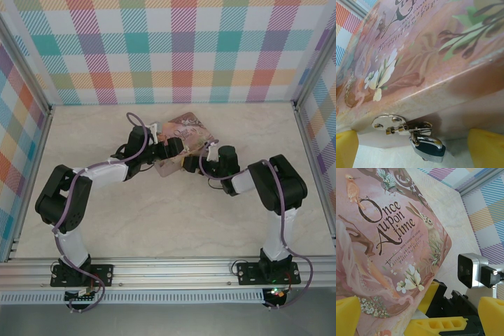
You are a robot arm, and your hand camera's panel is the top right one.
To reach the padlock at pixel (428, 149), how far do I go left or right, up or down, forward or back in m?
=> right 0.011, down 0.008 and back 0.003
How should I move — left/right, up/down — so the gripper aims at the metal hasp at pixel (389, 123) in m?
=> left 0.012 and up 0.023
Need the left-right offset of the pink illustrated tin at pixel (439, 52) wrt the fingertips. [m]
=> right 0.009
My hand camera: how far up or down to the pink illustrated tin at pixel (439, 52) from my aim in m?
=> up 0.061
